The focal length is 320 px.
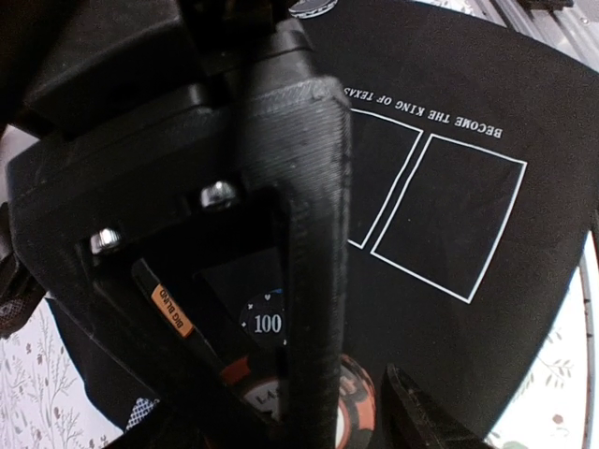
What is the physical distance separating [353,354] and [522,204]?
138 mm

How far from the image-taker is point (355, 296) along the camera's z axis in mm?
193

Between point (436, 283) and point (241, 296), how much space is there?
131mm

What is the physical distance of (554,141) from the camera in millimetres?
160

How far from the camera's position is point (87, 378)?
0.782ft

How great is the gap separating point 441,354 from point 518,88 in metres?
0.194

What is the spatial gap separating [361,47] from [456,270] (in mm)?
210

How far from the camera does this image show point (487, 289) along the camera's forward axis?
155 mm

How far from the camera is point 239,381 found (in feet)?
0.213

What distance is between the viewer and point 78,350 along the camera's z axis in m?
0.255

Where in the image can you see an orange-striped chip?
(353, 398)

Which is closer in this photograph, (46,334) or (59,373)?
(59,373)

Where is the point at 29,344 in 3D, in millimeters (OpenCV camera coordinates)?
(-356, 166, 299)

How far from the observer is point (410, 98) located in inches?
8.70

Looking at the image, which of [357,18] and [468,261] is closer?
[468,261]

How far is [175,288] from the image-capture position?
81 millimetres

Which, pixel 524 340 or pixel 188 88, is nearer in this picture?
pixel 188 88

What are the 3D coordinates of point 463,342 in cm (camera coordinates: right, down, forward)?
(9.3, 6.8, 15.3)

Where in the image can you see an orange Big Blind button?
(173, 311)
